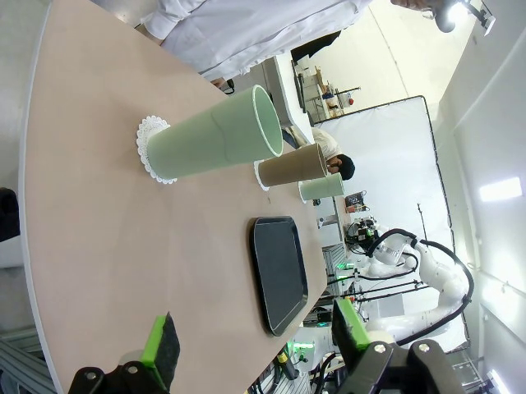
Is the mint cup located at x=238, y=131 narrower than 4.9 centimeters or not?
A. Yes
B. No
B
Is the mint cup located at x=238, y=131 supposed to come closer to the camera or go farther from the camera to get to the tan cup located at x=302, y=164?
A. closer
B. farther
B
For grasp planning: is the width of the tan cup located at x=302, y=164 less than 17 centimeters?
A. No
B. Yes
B
